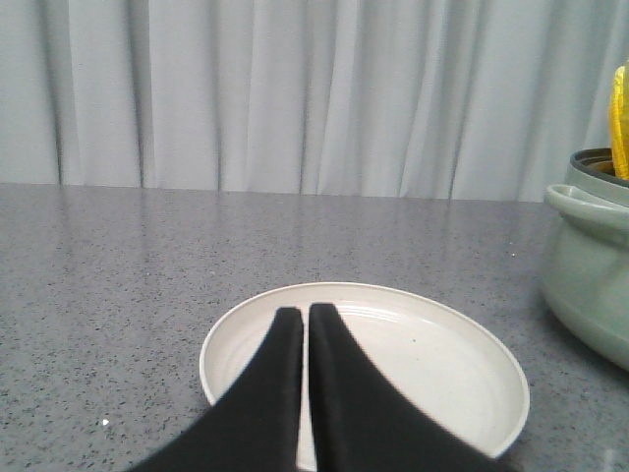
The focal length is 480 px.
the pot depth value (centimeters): 33.7
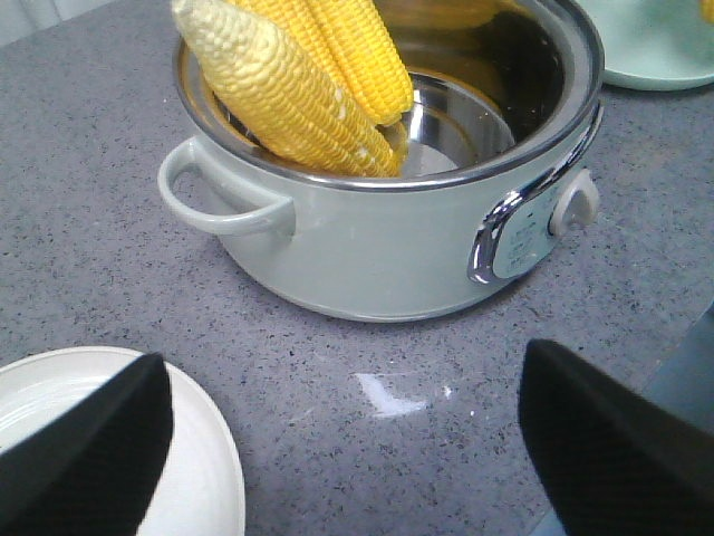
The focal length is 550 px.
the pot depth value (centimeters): 27.0
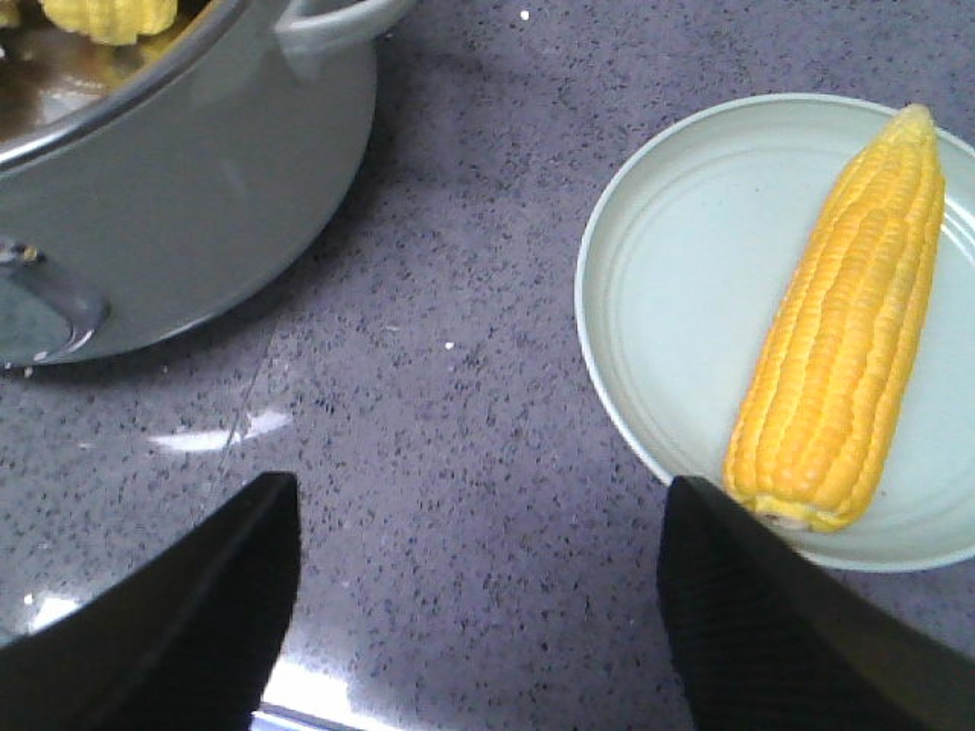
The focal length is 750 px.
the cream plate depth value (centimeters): 32.3
